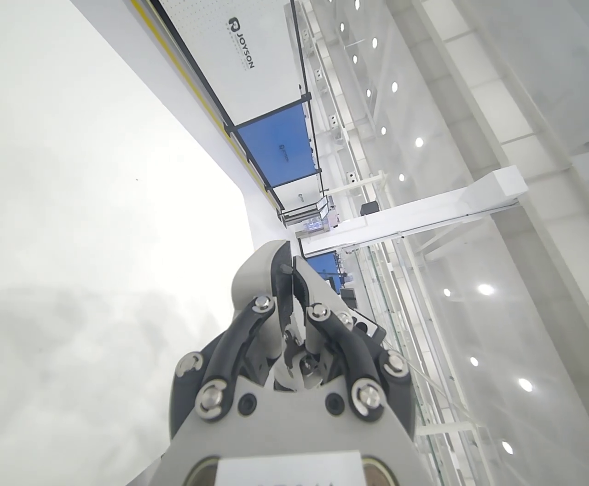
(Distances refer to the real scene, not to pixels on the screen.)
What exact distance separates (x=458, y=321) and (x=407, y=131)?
11.477 ft

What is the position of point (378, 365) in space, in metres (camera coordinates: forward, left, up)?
(0.070, -0.031, -0.040)

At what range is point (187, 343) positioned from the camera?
0.320 metres

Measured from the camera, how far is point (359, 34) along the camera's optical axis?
418.9cm

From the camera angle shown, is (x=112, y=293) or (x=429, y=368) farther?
(x=429, y=368)

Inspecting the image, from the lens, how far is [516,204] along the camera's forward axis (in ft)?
7.835

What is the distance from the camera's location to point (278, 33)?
147.4 cm

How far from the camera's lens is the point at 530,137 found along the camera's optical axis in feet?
7.691

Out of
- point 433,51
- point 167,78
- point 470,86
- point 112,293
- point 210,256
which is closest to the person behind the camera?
point 112,293

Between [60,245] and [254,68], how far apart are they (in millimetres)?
2032

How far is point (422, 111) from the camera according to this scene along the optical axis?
331.1cm

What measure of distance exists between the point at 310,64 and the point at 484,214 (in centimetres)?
446.1

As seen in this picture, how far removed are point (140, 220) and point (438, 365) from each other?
537.7 centimetres

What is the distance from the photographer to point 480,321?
10.398 feet

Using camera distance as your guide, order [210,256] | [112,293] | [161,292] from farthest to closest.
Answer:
[210,256], [161,292], [112,293]

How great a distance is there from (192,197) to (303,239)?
3.455 meters

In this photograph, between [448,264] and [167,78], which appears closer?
[167,78]

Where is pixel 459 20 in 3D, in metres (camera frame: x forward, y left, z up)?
(2.796, -2.306, 3.107)

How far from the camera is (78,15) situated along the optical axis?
0.269 m

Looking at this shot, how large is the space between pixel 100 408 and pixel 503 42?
4.437 meters

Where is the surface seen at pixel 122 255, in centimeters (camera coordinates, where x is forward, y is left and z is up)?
(25.6, 21.0, -0.9)

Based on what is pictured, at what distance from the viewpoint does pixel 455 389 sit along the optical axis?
3.760 m
